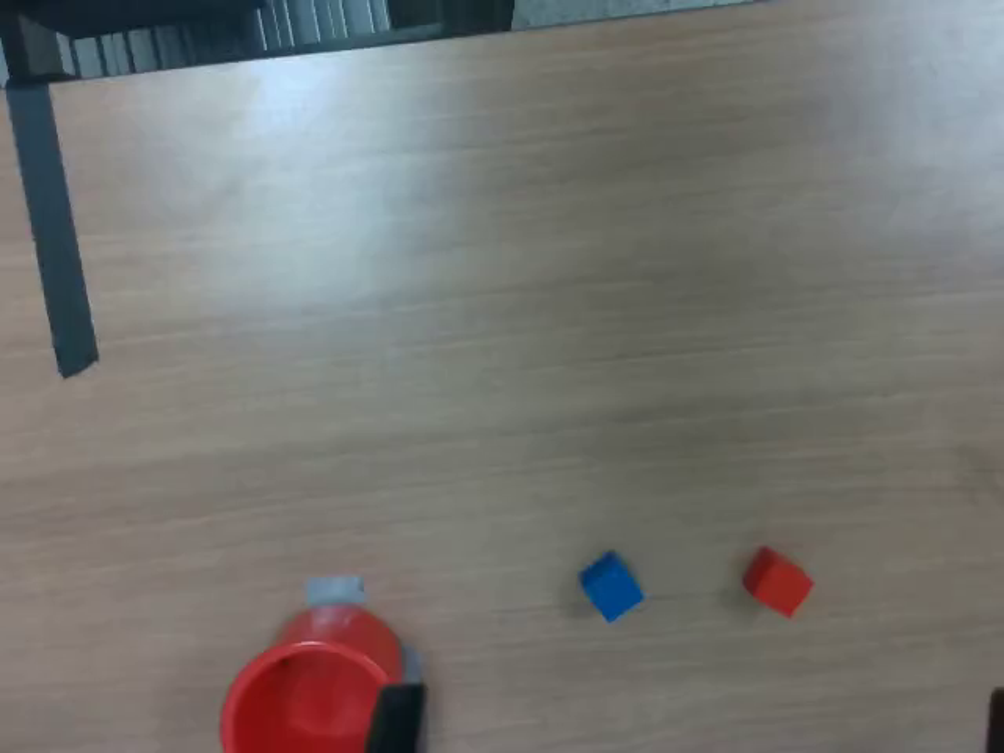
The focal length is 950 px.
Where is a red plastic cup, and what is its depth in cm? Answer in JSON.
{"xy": [305, 697], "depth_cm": 56.3}
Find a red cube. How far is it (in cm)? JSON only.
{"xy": [778, 584], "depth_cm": 53.9}
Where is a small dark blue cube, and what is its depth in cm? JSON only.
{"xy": [607, 581], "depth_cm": 53.7}
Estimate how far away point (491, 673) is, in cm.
57.0
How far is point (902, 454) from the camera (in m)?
0.556
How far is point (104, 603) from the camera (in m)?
0.559
